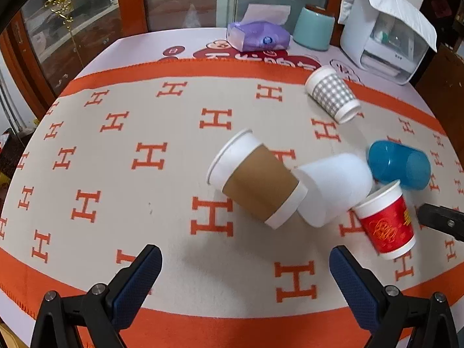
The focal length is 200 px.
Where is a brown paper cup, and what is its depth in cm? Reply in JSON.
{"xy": [245, 170], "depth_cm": 17.2}
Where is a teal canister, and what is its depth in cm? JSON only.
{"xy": [313, 27], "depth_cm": 38.9}
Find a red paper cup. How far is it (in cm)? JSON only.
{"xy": [383, 214], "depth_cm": 17.6}
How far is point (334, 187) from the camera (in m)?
0.181
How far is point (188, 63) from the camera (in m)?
0.351
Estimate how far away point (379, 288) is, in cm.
6.3
